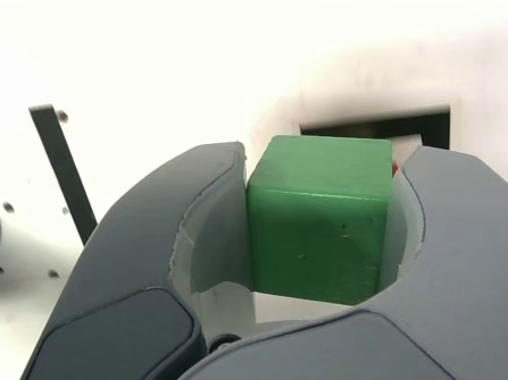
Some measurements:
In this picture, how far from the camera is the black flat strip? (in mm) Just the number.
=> 323
